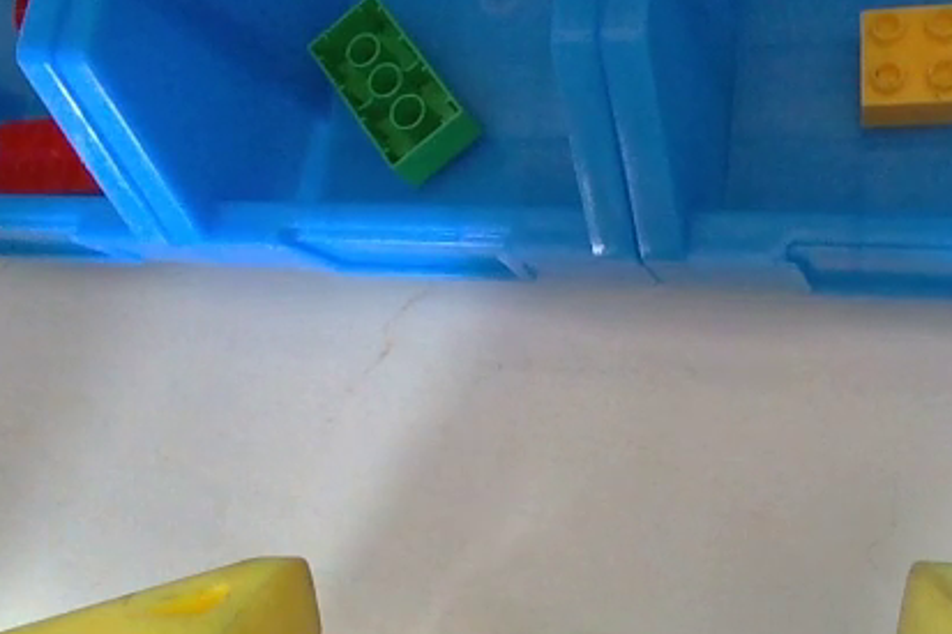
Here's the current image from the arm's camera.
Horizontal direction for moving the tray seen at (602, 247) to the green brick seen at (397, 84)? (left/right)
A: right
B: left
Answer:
B
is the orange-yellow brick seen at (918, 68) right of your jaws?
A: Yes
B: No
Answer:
A
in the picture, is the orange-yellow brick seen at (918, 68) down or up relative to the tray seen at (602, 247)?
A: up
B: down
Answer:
A
